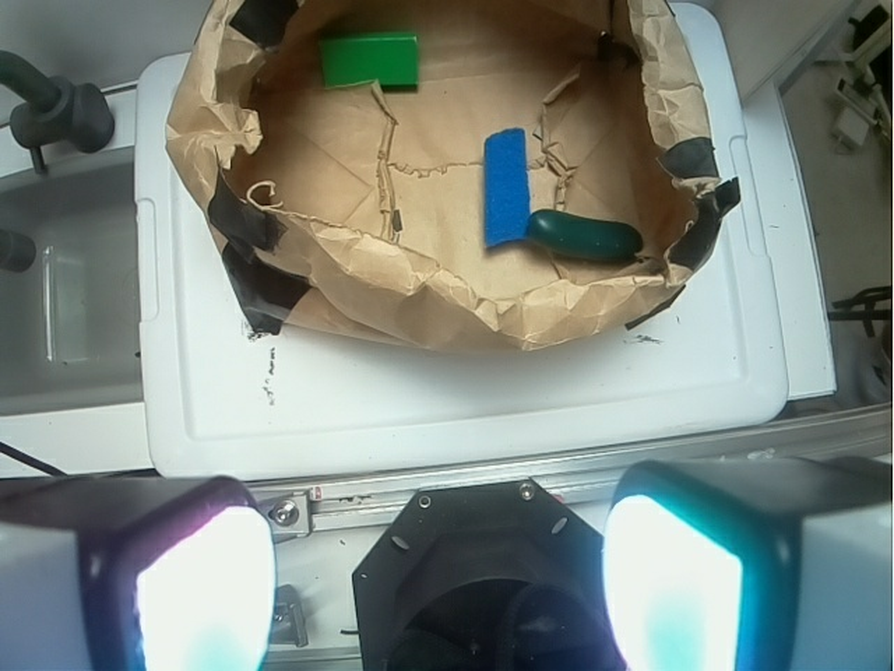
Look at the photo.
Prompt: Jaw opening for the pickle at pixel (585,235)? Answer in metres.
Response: 0.024 metres

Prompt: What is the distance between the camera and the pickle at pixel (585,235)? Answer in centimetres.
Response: 27.1 centimetres

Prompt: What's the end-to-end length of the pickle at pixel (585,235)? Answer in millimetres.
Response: 70 millimetres

